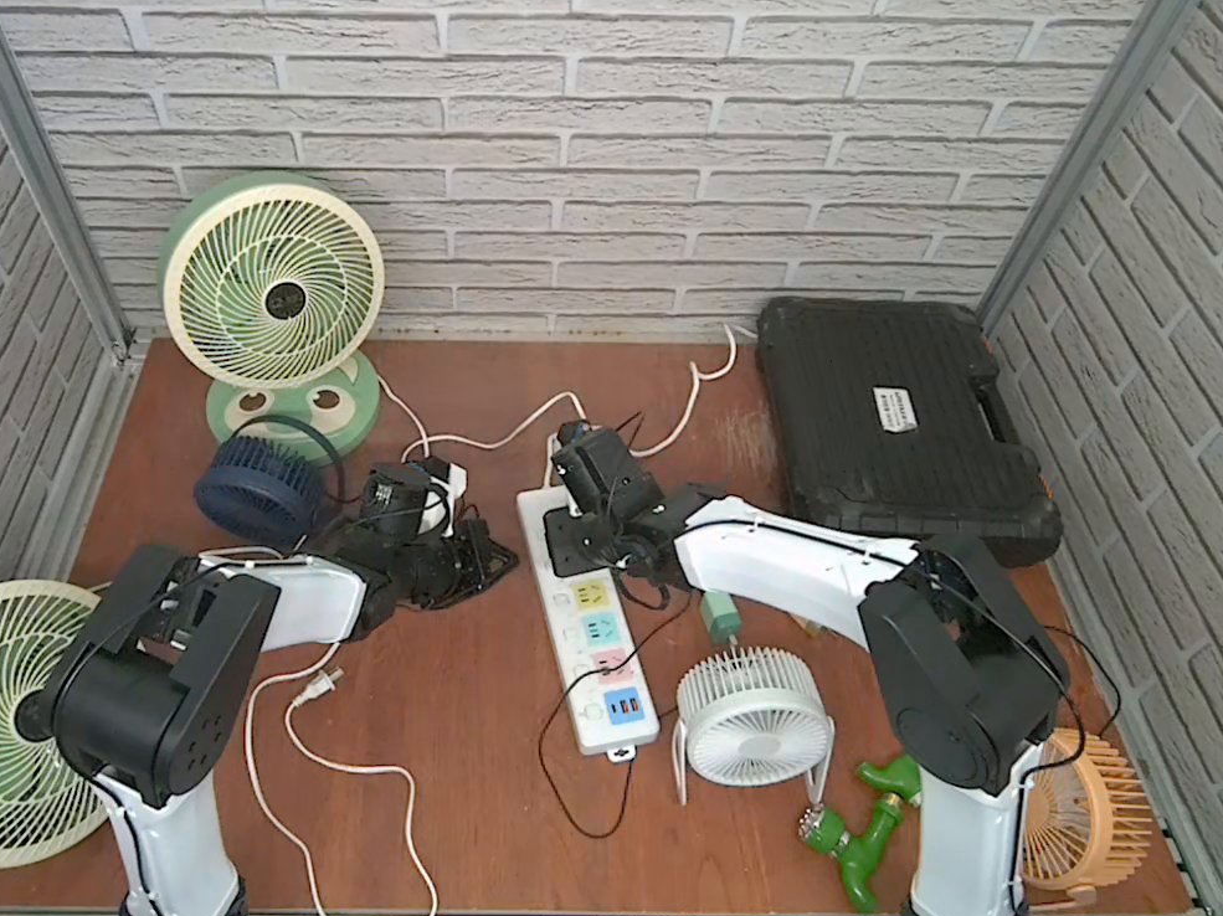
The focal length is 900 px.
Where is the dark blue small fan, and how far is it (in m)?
(270, 471), 1.042 m
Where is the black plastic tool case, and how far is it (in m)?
(893, 423), 1.045 m
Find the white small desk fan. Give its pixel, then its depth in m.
(749, 716), 0.771 m
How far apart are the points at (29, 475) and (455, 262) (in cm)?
57.5
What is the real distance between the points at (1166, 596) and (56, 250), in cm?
129.7
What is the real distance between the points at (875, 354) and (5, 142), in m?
1.043
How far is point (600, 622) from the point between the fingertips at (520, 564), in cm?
10.2
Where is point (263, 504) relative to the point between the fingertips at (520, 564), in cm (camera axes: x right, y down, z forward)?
-26.8, -6.4, -1.4
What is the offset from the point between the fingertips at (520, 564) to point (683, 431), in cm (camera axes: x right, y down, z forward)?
20.5, -13.9, 16.4
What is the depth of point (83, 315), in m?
1.186
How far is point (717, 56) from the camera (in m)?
0.959
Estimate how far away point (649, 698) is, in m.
0.883
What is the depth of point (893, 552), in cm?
56.1
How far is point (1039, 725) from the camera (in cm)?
53.3
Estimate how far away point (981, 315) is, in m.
1.202
